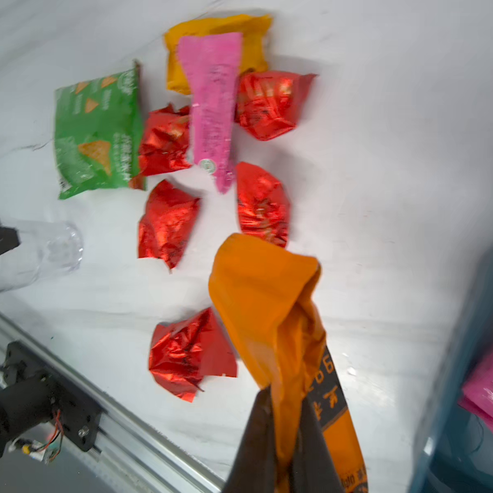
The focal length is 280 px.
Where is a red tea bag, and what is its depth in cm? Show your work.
Location: (171, 206)
Opposite edges: (154, 256), (179, 189)
Span in pixels = sqrt((179 - 154)**2 + (256 - 189)**2) = 72 px
True span ~ 7.8 cm
Distance = focal length * true span / span in pixels = 280 * 7.8 / 72 = 30.3 cm
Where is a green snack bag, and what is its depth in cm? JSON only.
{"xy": [97, 114], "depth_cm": 30.3}
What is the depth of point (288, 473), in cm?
6.4
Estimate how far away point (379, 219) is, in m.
0.244
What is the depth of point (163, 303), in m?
0.332
